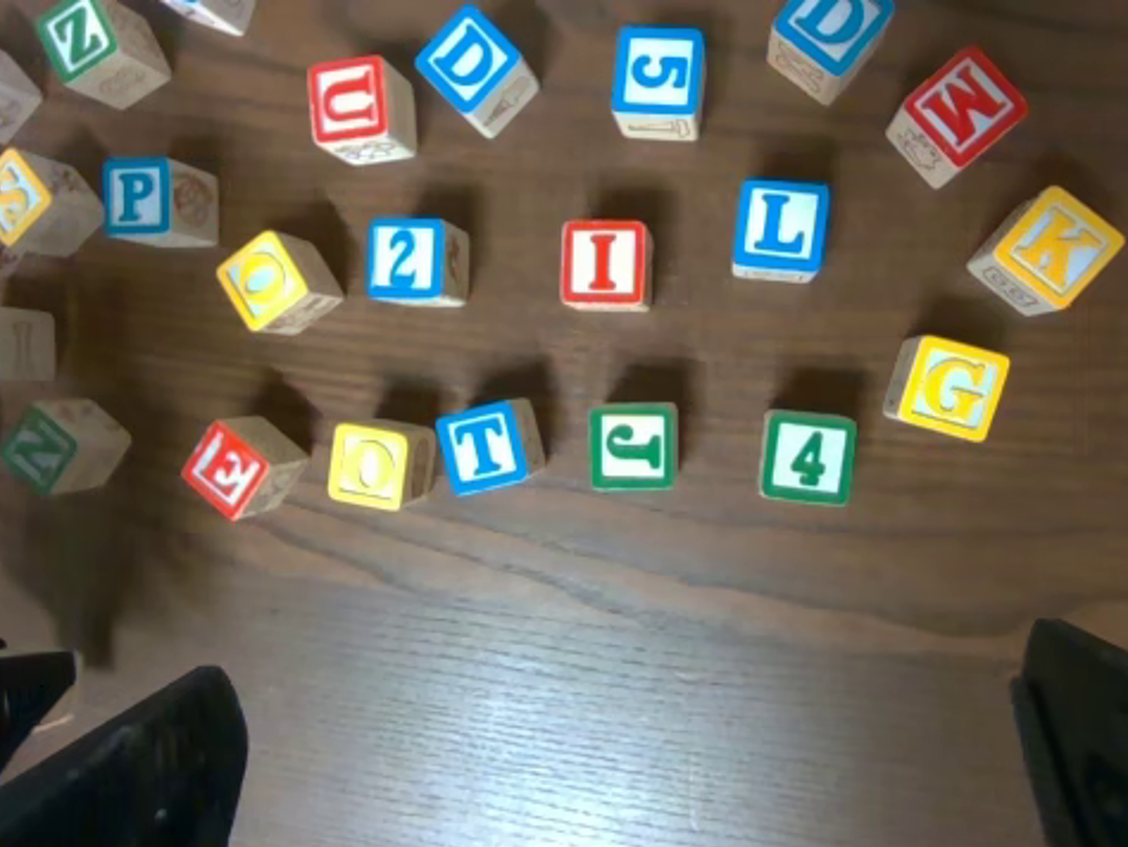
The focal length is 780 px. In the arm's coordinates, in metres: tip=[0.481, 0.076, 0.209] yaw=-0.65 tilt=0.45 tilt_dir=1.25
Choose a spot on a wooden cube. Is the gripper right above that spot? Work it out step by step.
Wooden cube: pixel (243, 467)
Going straight down, the gripper lands at: (688, 508)
Error right in the image ≈ -0.172 m
Error up in the image ≈ 0.015 m
Image right, in the arm's axes = (cos(yaw), sin(yaw)) = (cos(-0.65), sin(-0.65)) = (0.796, -0.605)
Image up, in the arm's axes = (-sin(yaw), cos(yaw)) = (0.605, 0.796)
Move = error right × image right + error up × image up = -0.172 × (0.796, -0.605) + 0.015 × (0.605, 0.796) = (-0.128, 0.116) m
Target = tip + move = (0.481, 0.076) + (-0.128, 0.116) = (0.353, 0.192) m
Length of the move = √((-0.128)² + 0.116²) = 0.173 m
Lined up (within 0.02 m)? 0.173 ≥ 0.02, so no
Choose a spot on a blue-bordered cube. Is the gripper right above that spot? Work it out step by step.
Blue-bordered cube: pixel (662, 51)
Going straight down, the gripper lands at: (688, 508)
Error right in the image ≈ -0.008 m
Error up in the image ≈ 0.164 m
Image right, in the arm's axes = (cos(yaw), sin(yaw)) = (cos(-0.65), sin(-0.65)) = (0.796, -0.605)
Image up, in the arm's axes = (-sin(yaw), cos(yaw)) = (0.605, 0.796)
Move = error right × image right + error up × image up = -0.008 × (0.796, -0.605) + 0.164 × (0.605, 0.796) = (0.093, 0.135) m
Target = tip + move = (0.481, 0.076) + (0.093, 0.135) = (0.574, 0.211) m
Length of the move = √(0.093² + 0.135²) = 0.164 m
Lined up (within 0.02 m)? 0.164 ≥ 0.02, so no
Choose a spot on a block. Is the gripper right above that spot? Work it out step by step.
Block: pixel (1053, 246)
Going straight down, the gripper lands at: (688, 508)
Error right in the image ≈ 0.121 m
Error up in the image ≈ 0.093 m
Image right, in the arm's axes = (cos(yaw), sin(yaw)) = (cos(-0.65), sin(-0.65)) = (0.796, -0.605)
Image up, in the arm's axes = (-sin(yaw), cos(yaw)) = (0.605, 0.796)
Move = error right × image right + error up × image up = 0.121 × (0.796, -0.605) + 0.093 × (0.605, 0.796) = (0.153, 0.001) m
Target = tip + move = (0.481, 0.076) + (0.153, 0.001) = (0.634, 0.077) m
Length of the move = √(0.153² + 0.001²) = 0.153 m
Lined up (within 0.02 m)? 0.153 ≥ 0.02, so no
